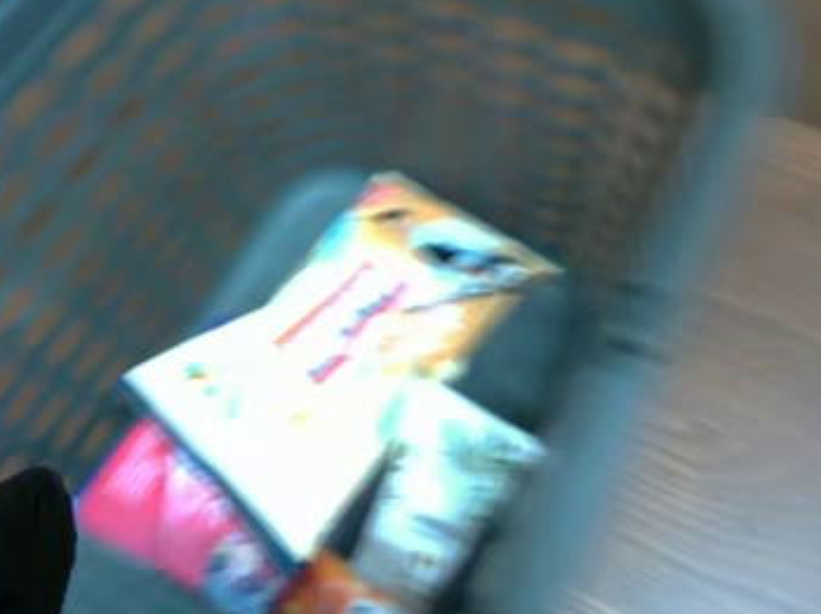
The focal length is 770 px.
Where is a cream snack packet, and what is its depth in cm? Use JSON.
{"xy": [464, 455], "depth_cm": 42.7}
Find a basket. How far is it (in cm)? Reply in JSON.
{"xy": [302, 5], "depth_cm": 40.4}
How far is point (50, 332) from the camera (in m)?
0.386
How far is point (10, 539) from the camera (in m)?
0.077
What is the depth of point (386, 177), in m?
0.513
